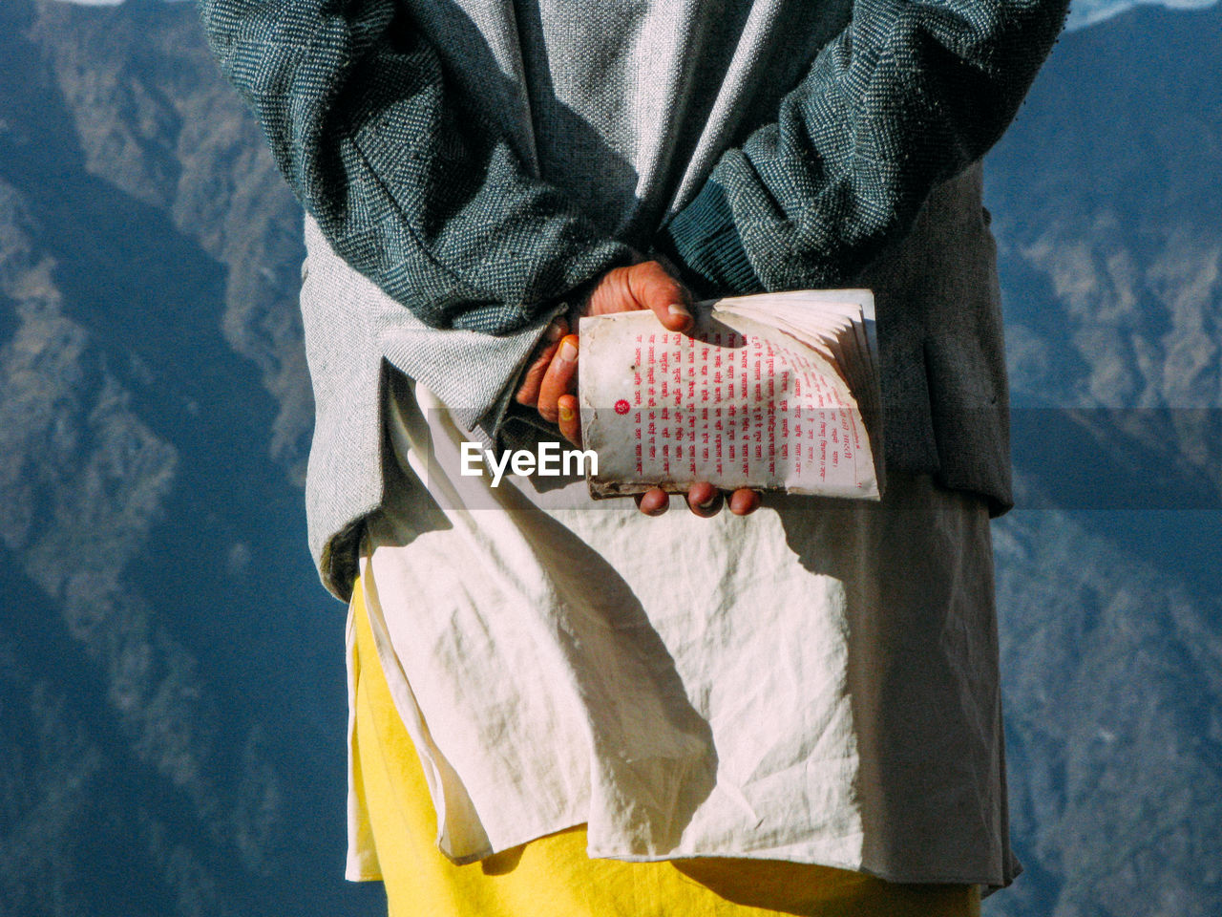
Euclidean distance the ribbed knit cuff @ (709, 245) to the spot at pixel (788, 260): 5.8 cm
depth reading for the ribbed knit cuff @ (709, 245): 114.2 cm
the spot at pixel (722, 3) distance from lens: 116.5 cm
depth at the open book @ (737, 397): 105.4 cm
the spot at pixel (788, 260) depth value: 110.8 cm
depth at the spot at pixel (839, 124): 111.5 cm
